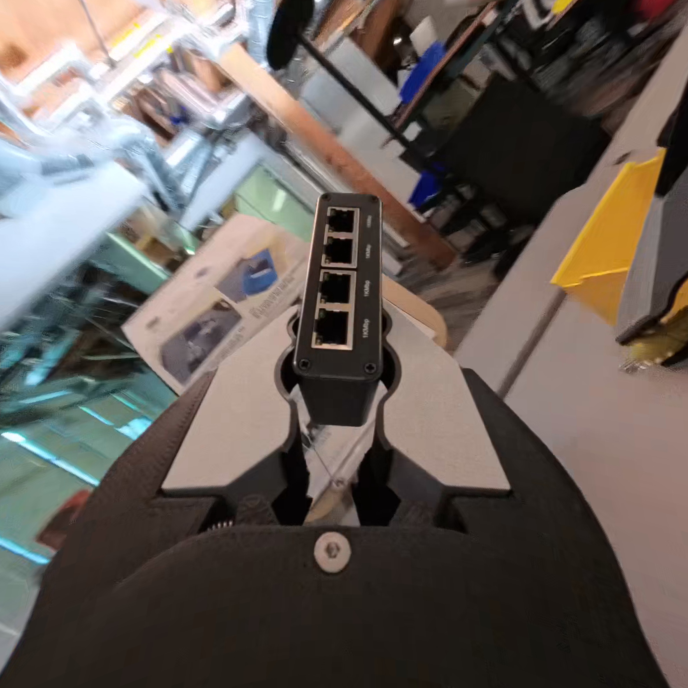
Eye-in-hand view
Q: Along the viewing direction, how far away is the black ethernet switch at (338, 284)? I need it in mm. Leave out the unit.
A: 114
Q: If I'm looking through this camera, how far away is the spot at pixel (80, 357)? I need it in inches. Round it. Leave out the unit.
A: 185
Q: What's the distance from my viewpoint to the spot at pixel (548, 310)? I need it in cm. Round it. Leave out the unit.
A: 51
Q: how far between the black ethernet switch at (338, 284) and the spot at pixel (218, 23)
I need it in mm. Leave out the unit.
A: 3509
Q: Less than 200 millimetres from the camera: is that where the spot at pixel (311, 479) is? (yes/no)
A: No
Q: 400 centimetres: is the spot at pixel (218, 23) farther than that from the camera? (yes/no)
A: No
